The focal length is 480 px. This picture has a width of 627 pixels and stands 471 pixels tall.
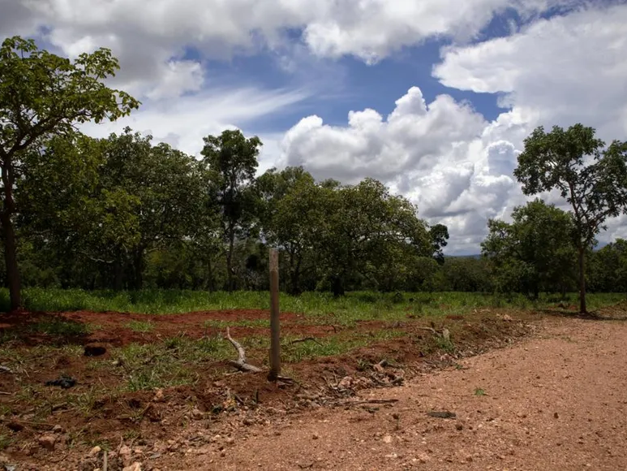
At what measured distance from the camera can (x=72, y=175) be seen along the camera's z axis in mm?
10709

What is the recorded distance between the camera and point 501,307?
20.3m

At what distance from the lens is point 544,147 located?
67.0 ft

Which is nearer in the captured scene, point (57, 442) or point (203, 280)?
point (57, 442)

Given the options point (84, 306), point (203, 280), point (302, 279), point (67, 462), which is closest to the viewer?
point (67, 462)

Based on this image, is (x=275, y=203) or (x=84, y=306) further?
(x=275, y=203)

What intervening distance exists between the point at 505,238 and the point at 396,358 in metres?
25.8

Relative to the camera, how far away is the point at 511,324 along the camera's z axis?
14.1m

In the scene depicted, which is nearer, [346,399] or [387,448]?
[387,448]

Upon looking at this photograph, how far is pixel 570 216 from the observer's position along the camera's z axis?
2234 centimetres

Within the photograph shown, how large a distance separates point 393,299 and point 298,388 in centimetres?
1711

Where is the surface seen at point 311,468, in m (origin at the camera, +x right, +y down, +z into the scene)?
(-0.02, 2.08, 4.29)

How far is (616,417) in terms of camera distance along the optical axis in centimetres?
566

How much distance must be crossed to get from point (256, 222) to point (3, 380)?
78.2ft

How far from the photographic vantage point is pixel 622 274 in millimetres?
38228

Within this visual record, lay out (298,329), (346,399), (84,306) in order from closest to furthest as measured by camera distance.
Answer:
1. (346,399)
2. (298,329)
3. (84,306)

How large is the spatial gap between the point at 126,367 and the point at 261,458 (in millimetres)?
3225

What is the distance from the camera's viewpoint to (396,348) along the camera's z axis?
880cm

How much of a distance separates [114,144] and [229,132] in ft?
26.2

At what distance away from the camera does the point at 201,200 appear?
2094 centimetres

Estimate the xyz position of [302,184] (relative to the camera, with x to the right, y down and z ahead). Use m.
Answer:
(-0.61, -2.74, 25.97)

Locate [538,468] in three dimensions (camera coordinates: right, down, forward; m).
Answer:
(2.02, 2.08, 4.25)

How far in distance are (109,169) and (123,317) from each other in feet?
34.8
